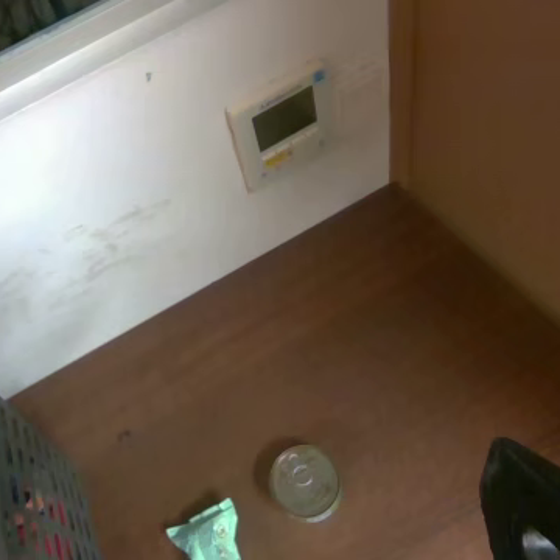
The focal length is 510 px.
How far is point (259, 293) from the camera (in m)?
0.721
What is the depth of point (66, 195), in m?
0.532
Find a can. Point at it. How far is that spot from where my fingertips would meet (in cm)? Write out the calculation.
Where the fingertips would meet: at (226, 463), depth ≈ 9.5 cm
Can: at (305, 490), depth ≈ 52.9 cm
Ahead = object depth - fingertip depth = 52.9 - 9.5 = 43.4 cm
Right of the fingertips ≈ 8.3 cm
Down from the fingertips ≈ 18.9 cm
Straight-line distance = sqrt(ahead^2 + right^2 + down^2) = sqrt(43.4^2 + 8.3^2 + 18.9^2) = 48.1 cm
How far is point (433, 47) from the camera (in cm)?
54.7
